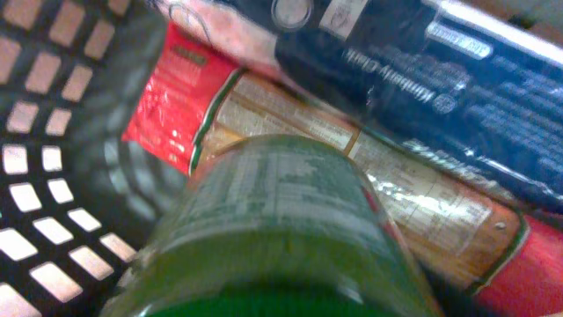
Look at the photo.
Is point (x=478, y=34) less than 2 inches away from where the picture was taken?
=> no
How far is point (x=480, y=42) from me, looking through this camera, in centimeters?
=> I'd estimate 10.6 centimeters.
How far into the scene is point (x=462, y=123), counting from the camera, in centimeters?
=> It's about 11.8 centimeters away.
